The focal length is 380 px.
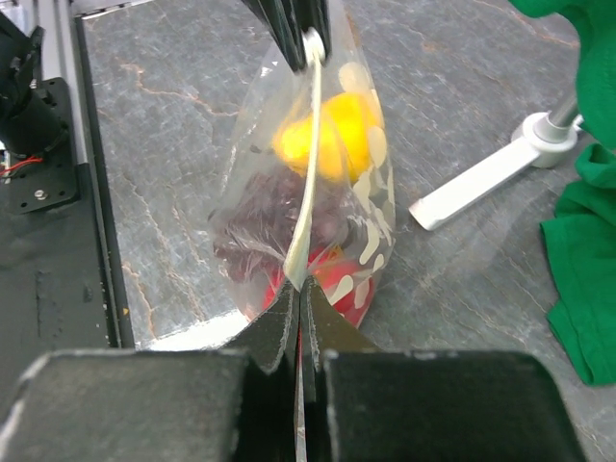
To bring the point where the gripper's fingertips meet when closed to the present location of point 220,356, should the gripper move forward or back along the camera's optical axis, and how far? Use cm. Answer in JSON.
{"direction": "back", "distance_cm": 11.4}

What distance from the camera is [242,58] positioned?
0.507 metres

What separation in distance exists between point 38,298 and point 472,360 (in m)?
0.429

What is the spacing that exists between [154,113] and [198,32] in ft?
0.516

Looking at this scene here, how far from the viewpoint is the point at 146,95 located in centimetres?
48.1

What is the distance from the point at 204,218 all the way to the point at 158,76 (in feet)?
0.770

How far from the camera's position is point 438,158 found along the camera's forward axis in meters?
0.423

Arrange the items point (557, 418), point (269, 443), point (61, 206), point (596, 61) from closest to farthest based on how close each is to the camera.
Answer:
point (557, 418), point (269, 443), point (596, 61), point (61, 206)

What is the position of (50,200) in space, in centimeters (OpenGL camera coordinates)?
(-27.6, 3.4, -40.2)

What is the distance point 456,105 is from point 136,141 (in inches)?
15.36

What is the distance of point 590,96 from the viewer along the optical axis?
0.589ft

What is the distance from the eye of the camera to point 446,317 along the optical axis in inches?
13.52

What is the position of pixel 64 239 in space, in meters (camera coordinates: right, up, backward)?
(-0.251, -0.007, -0.389)

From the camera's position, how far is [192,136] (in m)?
0.447

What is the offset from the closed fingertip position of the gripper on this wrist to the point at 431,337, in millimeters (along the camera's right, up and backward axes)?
(114, -74, -187)

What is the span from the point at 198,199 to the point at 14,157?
219 millimetres

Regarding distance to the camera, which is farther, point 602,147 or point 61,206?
point 61,206

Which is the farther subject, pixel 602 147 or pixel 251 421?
pixel 602 147

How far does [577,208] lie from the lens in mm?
361

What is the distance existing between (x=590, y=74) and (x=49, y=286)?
17.69 inches

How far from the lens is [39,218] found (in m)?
0.400

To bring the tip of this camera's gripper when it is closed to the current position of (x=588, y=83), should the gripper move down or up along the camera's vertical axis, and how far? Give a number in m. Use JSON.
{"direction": "up", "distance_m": 0.092}

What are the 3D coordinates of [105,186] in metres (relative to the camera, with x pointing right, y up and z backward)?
(-0.227, 0.052, -0.422)

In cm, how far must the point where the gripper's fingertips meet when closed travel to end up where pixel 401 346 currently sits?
21.9

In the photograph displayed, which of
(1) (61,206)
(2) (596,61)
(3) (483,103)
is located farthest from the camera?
(3) (483,103)

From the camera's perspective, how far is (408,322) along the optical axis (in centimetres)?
34.2

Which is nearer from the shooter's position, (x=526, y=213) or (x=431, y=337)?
(x=431, y=337)
